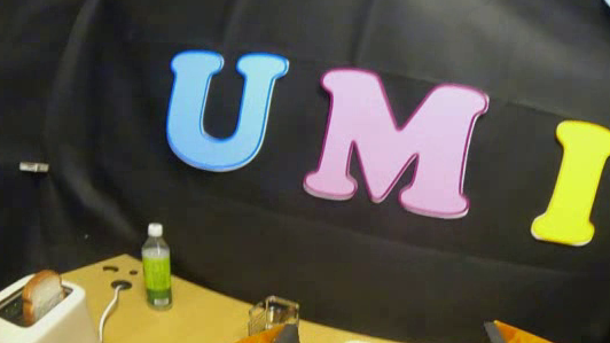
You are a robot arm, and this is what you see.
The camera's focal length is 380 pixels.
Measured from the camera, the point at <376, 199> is 77.1 centimeters away.
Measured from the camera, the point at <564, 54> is 63.0 centimeters away.
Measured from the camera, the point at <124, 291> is 80.2 centimeters away.
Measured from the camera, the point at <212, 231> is 90.7 centimeters away.
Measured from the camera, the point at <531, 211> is 67.0 centimeters away.
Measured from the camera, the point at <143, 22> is 96.9 centimeters away.
